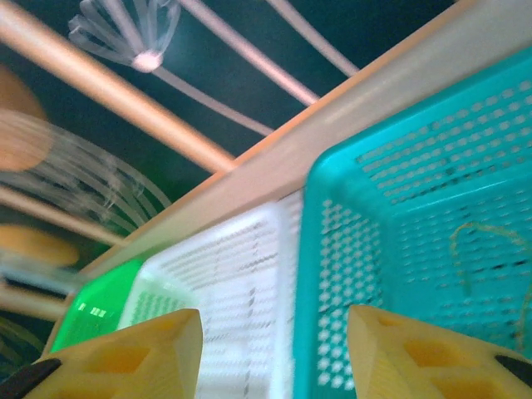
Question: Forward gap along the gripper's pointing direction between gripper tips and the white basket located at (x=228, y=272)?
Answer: Around 33.7 cm

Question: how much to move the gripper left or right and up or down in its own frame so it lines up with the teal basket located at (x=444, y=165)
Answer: Right: 16.4 cm, down: 3.2 cm

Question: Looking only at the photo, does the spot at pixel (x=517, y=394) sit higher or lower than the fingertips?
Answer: Lower

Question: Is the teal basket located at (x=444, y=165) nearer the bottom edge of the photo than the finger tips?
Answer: No

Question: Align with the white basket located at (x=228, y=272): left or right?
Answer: Left

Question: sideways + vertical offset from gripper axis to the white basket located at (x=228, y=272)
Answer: Left: 6.1 cm, down: 24.8 cm

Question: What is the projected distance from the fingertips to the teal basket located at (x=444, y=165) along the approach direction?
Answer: Around 22.0 cm

